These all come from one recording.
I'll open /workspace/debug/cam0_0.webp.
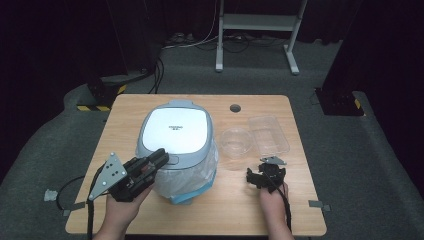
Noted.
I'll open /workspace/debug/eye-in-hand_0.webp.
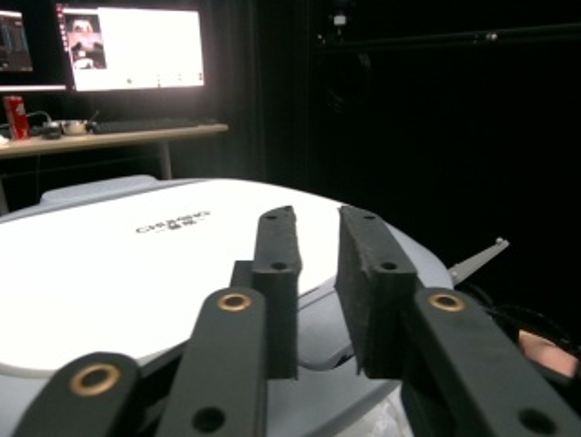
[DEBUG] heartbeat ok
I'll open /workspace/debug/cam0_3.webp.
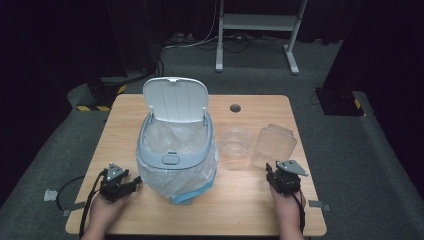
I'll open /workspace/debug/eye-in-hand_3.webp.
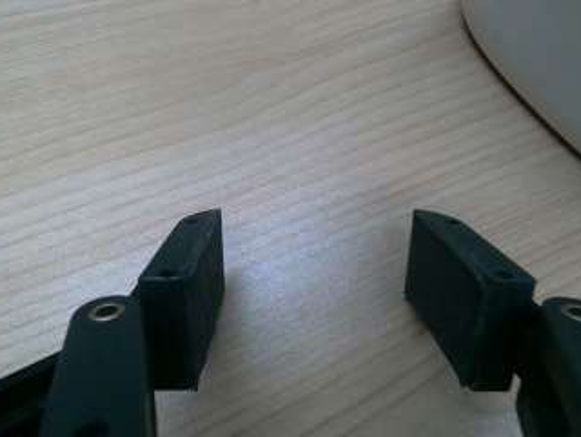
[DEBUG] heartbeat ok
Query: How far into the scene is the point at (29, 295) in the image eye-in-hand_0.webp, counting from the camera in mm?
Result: 129
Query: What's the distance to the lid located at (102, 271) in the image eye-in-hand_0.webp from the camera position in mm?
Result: 145
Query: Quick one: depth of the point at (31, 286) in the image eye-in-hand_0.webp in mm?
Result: 134
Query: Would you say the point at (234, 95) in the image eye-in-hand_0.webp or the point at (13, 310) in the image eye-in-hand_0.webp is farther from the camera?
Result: point at (234, 95) in the image eye-in-hand_0.webp
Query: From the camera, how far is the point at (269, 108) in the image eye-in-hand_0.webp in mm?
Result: 1697
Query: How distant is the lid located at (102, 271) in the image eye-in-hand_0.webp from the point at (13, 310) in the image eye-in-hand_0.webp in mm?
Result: 31
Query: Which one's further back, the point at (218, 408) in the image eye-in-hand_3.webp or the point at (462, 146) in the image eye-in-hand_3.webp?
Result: point at (462, 146) in the image eye-in-hand_3.webp
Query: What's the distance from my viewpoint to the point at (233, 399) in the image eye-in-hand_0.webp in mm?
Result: 48
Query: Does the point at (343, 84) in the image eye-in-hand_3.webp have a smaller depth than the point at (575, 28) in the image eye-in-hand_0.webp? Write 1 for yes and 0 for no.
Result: 1
